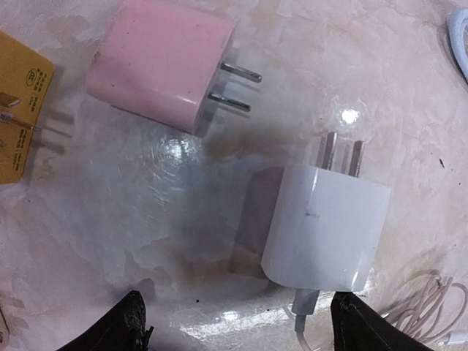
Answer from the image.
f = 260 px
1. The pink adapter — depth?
Estimated at 2.9 in.
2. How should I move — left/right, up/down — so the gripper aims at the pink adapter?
Slide 1.0 in to the left and 3.4 in up.
